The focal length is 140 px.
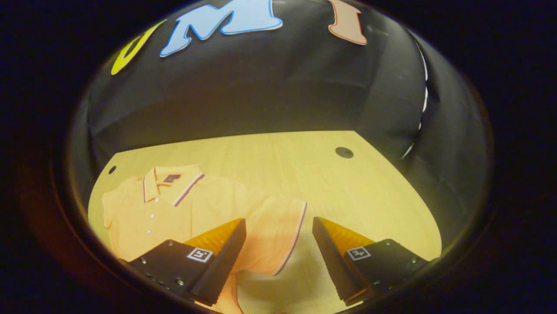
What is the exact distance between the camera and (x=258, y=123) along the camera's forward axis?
399mm

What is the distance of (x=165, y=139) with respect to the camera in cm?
35.4

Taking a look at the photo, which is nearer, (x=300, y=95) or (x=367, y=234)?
(x=367, y=234)

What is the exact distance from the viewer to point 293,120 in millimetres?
414

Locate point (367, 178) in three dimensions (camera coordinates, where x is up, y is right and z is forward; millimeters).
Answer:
(-45, 199, 267)

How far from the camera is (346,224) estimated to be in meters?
0.184

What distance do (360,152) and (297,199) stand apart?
257 millimetres

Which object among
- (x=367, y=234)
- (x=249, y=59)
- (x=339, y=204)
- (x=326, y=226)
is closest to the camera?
(x=326, y=226)

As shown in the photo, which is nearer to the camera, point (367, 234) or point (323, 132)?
point (367, 234)

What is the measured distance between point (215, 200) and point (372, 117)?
1.832ft

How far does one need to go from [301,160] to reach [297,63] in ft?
0.958

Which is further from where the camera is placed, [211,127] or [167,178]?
[211,127]

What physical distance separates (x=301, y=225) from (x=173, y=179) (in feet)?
0.920

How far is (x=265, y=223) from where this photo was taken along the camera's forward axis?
19.0cm

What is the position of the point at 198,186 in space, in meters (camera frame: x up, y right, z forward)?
(-0.060, -0.163, 0.245)

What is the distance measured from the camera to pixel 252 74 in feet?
0.938

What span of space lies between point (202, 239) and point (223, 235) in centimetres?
2.1

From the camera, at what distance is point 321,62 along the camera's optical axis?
279 millimetres

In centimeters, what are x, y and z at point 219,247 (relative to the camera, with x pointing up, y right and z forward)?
(-7.5, -4.5, 8.0)

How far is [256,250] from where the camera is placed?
152mm

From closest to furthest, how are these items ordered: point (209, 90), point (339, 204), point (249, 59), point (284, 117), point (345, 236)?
point (345, 236) → point (339, 204) → point (249, 59) → point (209, 90) → point (284, 117)

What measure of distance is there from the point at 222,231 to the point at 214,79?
36.8 centimetres

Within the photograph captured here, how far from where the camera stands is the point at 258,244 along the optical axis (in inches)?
6.36
